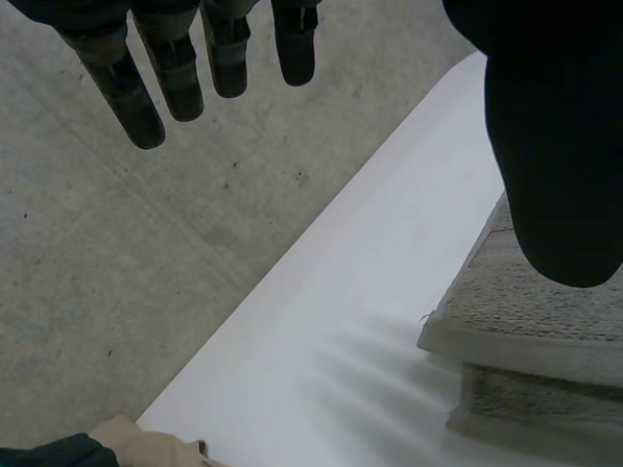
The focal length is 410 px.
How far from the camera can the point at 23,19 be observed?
57.1 cm

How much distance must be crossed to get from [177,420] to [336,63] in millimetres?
653

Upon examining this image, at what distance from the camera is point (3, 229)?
0.552m

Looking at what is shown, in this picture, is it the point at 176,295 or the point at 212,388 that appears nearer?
the point at 212,388

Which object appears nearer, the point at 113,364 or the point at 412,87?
the point at 113,364

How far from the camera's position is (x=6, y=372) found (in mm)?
549

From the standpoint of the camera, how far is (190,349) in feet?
2.132

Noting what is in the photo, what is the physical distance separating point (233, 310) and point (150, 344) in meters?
0.137

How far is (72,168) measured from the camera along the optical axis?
23.19 inches

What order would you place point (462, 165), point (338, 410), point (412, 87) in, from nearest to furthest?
point (338, 410) < point (462, 165) < point (412, 87)

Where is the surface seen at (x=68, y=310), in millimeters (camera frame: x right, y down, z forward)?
(-350, 111, 581)

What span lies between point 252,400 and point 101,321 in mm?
321

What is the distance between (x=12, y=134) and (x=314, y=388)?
0.540 metres

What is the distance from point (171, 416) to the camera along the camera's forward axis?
20.53 inches

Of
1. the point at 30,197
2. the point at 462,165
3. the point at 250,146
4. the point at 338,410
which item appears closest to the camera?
the point at 338,410

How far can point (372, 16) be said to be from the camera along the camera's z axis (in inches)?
31.90

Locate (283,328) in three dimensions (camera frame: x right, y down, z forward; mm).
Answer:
(-33, 112, 479)

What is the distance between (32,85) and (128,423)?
1.631ft

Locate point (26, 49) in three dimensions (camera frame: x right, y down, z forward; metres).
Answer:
(-0.398, -0.258, 0.570)

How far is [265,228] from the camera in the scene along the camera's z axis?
0.709 m

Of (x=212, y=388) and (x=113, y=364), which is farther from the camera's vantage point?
(x=113, y=364)

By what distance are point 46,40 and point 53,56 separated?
0.94 inches

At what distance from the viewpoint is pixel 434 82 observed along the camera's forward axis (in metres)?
0.872
